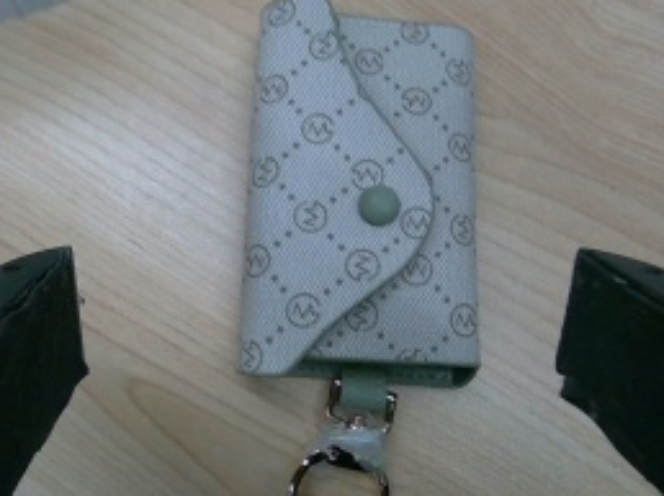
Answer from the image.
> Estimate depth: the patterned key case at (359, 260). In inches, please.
About 5.5 inches.
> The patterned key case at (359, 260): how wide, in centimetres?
About 6.1 centimetres.
